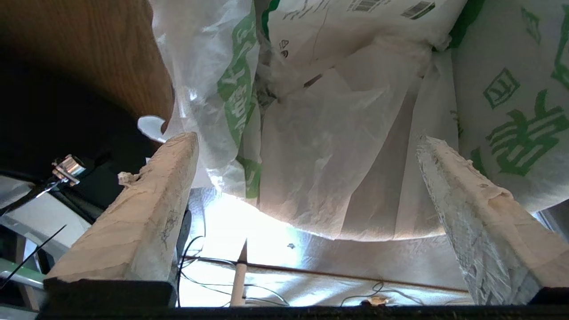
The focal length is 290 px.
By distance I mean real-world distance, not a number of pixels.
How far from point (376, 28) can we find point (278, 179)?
0.485 feet

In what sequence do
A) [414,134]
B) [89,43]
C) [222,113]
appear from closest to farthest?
1. [222,113]
2. [414,134]
3. [89,43]

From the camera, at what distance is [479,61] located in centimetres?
21.0

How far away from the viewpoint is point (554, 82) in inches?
5.94

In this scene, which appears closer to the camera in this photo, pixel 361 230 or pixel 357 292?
pixel 361 230

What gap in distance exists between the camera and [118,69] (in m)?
0.471

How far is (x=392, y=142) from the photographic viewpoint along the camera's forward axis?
0.220 metres

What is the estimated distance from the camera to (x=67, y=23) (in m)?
0.416

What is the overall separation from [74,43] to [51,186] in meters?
0.247

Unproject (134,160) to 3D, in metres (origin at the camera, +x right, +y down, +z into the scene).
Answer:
(-0.230, -0.001, 0.434)

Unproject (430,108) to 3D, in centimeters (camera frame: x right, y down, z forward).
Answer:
(11.6, -4.2, 22.6)

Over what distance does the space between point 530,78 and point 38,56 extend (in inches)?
24.66

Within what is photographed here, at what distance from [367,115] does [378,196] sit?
0.059m

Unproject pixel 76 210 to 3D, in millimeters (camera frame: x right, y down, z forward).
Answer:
(-272, 64, 368)

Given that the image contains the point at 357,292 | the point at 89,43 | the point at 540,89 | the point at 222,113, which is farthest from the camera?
the point at 357,292

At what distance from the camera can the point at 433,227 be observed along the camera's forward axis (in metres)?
0.184

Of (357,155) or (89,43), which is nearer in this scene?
(357,155)

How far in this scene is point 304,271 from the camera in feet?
3.654

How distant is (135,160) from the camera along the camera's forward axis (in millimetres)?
436

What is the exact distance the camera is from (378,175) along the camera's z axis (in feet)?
0.691

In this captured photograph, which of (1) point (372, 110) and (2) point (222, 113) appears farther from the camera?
(1) point (372, 110)

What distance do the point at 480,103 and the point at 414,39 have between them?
0.073m

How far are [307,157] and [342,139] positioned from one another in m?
0.029
